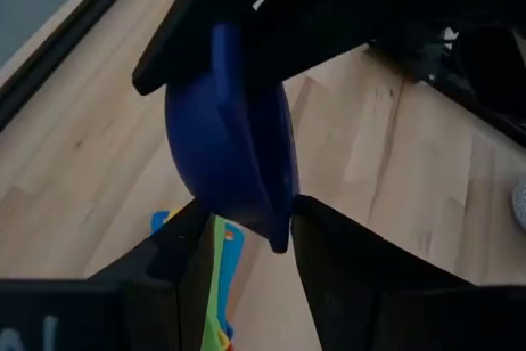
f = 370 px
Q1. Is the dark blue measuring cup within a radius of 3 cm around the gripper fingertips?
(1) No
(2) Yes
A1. 1

